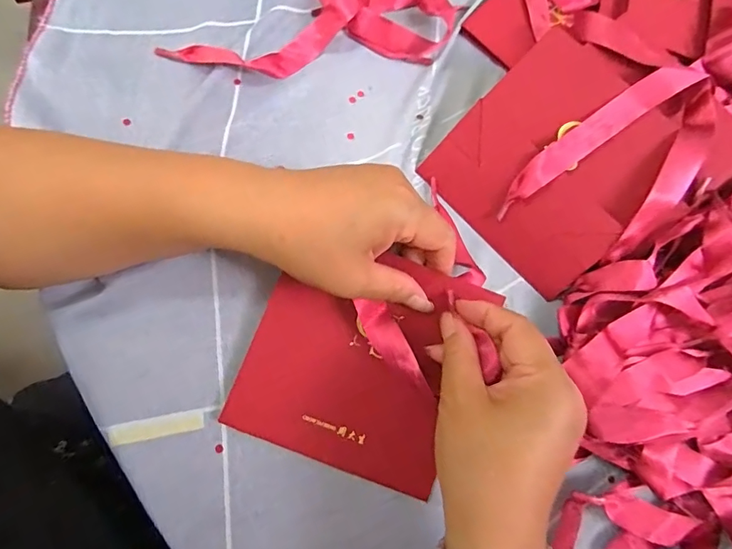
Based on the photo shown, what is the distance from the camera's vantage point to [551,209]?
1.049ft

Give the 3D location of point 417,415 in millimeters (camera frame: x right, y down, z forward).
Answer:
(32, 89, 288)

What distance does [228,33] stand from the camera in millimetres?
363

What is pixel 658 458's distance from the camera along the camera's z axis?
0.284 metres

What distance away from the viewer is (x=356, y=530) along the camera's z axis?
0.925 ft

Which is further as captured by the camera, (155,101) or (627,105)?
(155,101)

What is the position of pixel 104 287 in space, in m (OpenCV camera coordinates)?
(-0.169, 0.009, 0.293)

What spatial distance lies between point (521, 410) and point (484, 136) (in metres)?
0.203

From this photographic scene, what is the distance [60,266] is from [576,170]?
339 millimetres

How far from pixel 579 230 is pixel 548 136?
71mm

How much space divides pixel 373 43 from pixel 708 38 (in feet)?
0.894

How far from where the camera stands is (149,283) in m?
0.298

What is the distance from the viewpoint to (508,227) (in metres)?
0.331

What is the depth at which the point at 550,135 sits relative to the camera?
32.4 cm

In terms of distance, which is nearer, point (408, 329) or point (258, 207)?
point (258, 207)

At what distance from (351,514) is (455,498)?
100 millimetres

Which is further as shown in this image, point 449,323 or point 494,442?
point 449,323

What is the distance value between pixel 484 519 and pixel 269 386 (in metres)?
0.147

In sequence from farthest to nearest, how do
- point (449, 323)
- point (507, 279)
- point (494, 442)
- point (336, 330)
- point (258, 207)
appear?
1. point (507, 279)
2. point (336, 330)
3. point (449, 323)
4. point (258, 207)
5. point (494, 442)

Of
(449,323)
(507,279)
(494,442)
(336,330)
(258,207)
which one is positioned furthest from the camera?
(507,279)

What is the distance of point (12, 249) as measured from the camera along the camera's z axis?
0.854ft

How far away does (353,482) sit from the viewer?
0.942 ft

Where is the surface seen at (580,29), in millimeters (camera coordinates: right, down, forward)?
(159, -182, 338)
